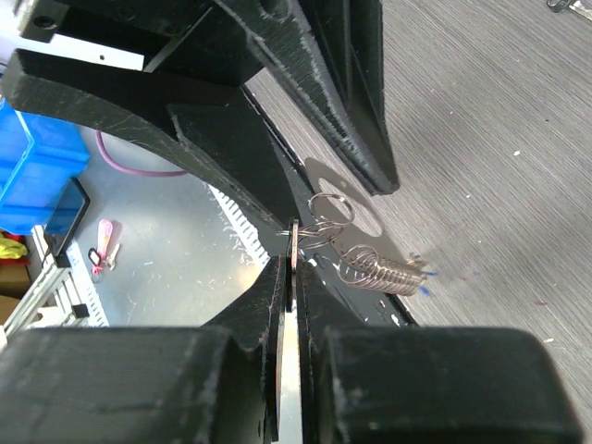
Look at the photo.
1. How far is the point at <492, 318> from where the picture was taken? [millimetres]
367 millimetres.
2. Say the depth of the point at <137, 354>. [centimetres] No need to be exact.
3 centimetres.
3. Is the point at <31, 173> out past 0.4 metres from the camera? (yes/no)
Yes.
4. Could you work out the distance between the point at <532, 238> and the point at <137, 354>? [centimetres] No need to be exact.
40 centimetres.
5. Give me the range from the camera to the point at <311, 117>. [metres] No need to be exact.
0.12 metres.
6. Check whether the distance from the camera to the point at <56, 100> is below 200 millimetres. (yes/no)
Yes.
